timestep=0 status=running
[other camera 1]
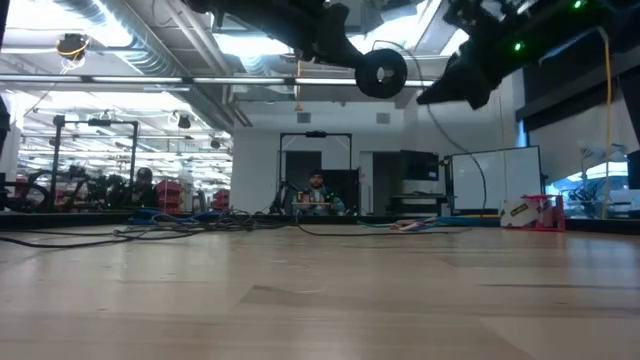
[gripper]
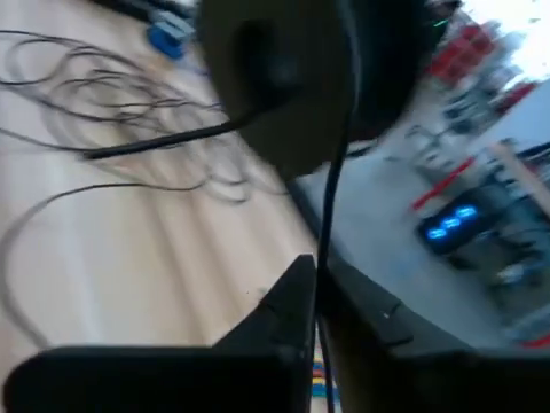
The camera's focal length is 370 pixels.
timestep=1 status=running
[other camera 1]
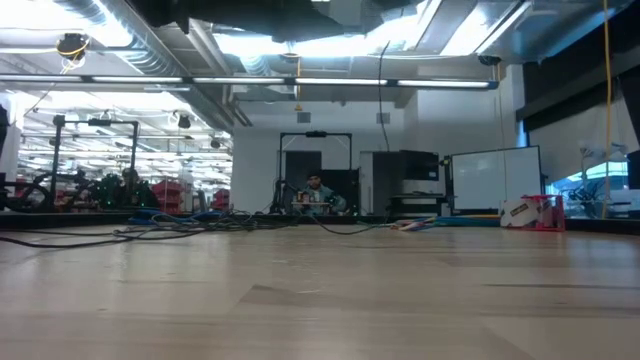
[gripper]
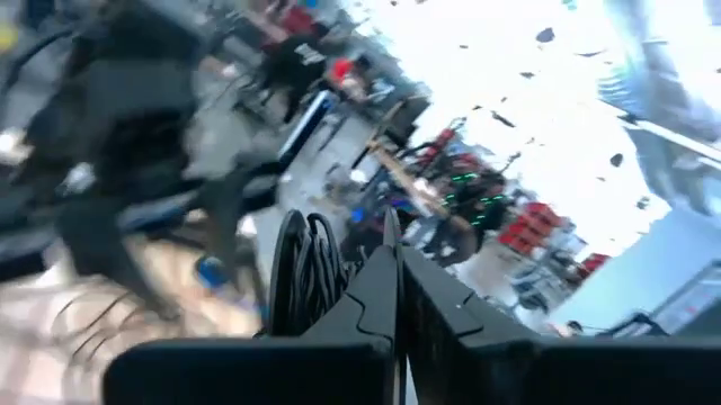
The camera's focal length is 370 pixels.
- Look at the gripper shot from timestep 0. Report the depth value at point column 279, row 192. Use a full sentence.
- The distance from the camera to point column 279, row 192 is 484 millimetres.
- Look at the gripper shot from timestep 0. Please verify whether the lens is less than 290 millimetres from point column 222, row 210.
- No
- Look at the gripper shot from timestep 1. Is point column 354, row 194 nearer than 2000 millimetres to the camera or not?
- No
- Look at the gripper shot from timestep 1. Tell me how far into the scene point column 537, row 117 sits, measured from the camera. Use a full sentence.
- The z-distance from the camera to point column 537, row 117 is 3850 millimetres.
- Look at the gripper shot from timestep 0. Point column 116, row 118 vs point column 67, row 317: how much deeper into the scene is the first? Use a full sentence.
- The depth gap between point column 67, row 317 and the farther point column 116, row 118 is 148 millimetres.
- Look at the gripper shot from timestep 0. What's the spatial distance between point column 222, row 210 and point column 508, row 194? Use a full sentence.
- The real-world distance between point column 222, row 210 and point column 508, row 194 is approximately 2967 millimetres.
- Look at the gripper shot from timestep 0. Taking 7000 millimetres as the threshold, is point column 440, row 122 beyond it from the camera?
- No
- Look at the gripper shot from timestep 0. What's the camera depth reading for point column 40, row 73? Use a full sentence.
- The estimated depth of point column 40, row 73 from the camera is 372 millimetres.
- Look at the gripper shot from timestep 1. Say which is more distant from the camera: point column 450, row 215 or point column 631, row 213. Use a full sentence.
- In terms of distance to the camera, between point column 450, row 215 and point column 631, row 213 the larger belongs to point column 631, row 213.
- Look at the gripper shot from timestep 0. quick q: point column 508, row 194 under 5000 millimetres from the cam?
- Yes
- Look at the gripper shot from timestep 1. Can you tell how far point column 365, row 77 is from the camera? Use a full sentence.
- The distance from the camera to point column 365, row 77 is 4330 millimetres.
